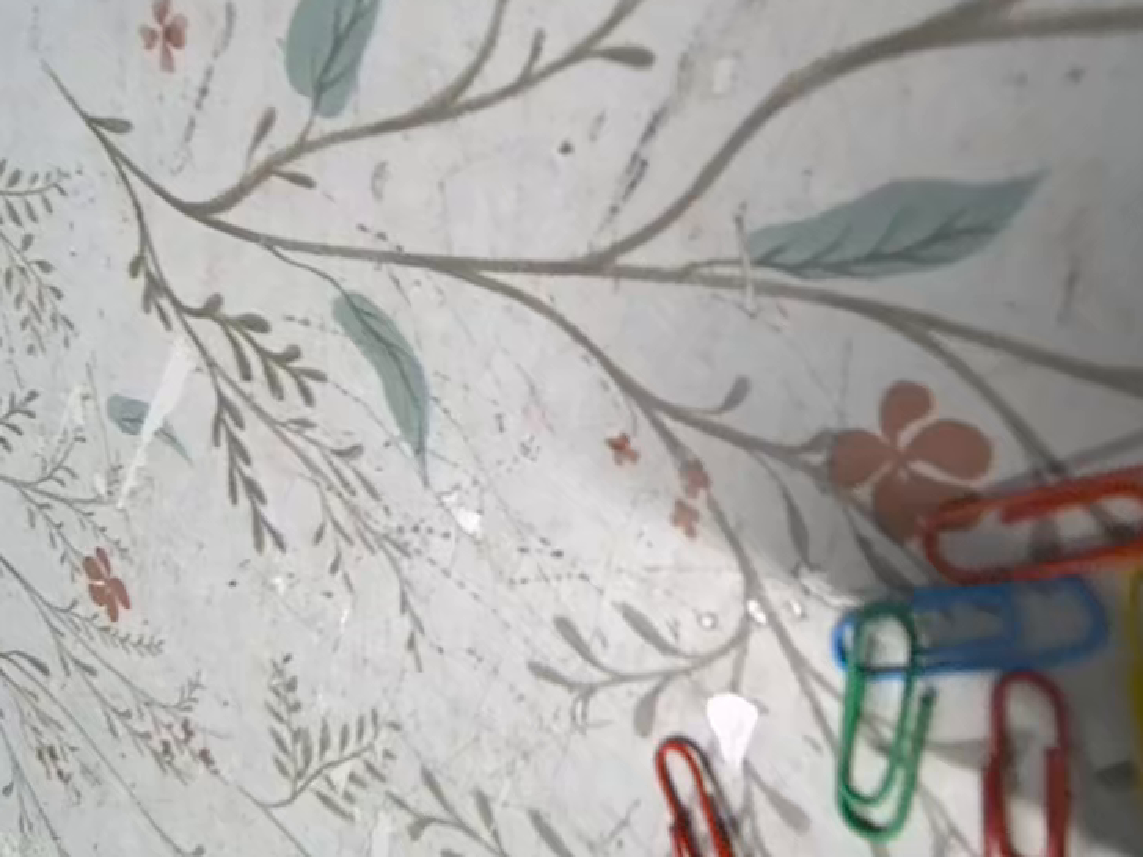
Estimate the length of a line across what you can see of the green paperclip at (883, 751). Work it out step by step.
Real span ~ 2.7 cm
Endpoints: (876, 842), (896, 599)
Span in pixels = sqrt((896 - 876)**2 + (842 - 599)**2) = 244 px
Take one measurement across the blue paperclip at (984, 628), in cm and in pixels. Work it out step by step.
Real span ~ 1.8 cm
Endpoints: (914, 634), (1108, 619)
Span in pixels = sqrt((1108 - 914)**2 + (634 - 619)**2) = 195 px
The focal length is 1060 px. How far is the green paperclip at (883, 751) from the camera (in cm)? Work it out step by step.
Distance = focal length * real span / span in pixels = 1060 * 2.7 / 244 = 11.7 cm
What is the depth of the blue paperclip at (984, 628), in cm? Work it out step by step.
Distance = focal length * real span / span in pixels = 1060 * 1.8 / 195 = 9.8 cm
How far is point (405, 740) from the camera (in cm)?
16.1
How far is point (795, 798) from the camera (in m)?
0.123
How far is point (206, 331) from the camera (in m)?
0.170
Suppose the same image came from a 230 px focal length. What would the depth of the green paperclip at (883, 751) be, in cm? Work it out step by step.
Distance = focal length * real span / span in pixels = 230 * 2.7 / 244 = 2.5 cm
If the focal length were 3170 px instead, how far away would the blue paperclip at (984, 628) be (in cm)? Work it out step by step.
Distance = focal length * real span / span in pixels = 3170 * 1.8 / 195 = 29.3 cm
